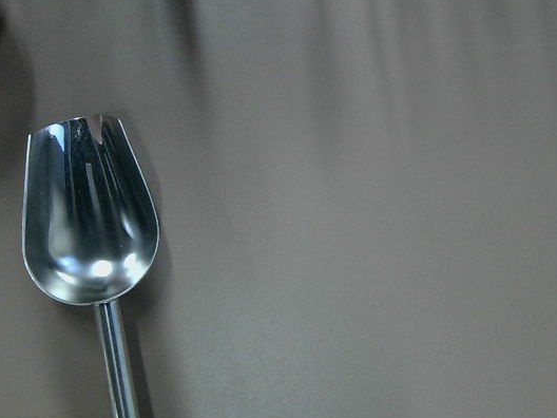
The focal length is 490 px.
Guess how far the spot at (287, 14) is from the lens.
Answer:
409 mm
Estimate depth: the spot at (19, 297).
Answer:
395 mm
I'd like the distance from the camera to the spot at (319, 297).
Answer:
417 mm
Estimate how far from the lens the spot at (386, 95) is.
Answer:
418 mm
